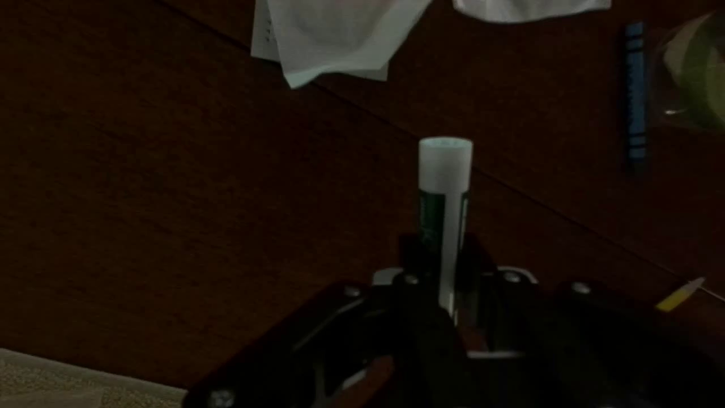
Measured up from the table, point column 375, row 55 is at 0.017 m.
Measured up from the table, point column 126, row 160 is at 0.000 m.
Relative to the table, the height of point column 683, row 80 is 0.019 m.
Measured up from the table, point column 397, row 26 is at 0.021 m.
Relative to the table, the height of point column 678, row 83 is 0.016 m.
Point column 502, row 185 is 0.000 m above the table.
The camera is 0.206 m above the table.
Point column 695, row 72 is 0.024 m above the table.
